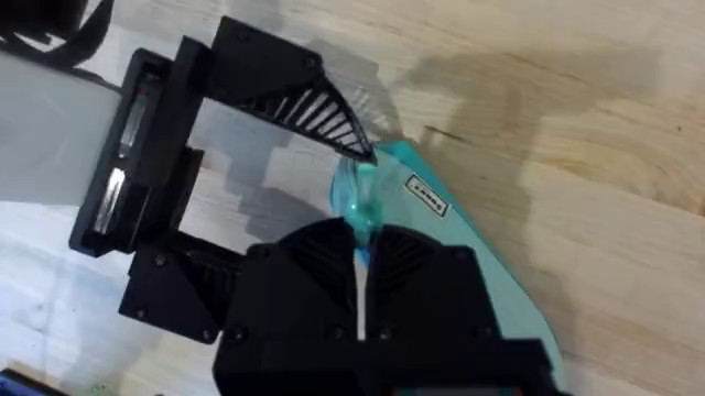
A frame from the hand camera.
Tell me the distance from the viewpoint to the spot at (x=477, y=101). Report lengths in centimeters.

29.5 centimeters

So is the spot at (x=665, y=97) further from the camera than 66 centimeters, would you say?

No

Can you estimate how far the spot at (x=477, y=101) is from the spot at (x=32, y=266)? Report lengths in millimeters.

448 millimeters

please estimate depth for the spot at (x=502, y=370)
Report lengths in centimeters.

10.0 centimeters

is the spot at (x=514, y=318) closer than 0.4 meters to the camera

Yes

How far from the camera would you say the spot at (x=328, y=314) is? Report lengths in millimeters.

135 millimeters

